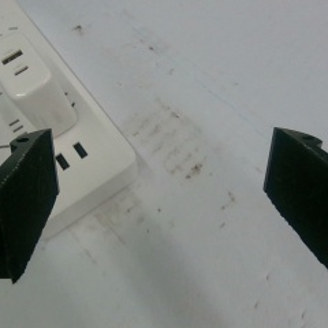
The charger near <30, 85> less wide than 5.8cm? yes
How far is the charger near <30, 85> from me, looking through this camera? Depth: 0.160m.
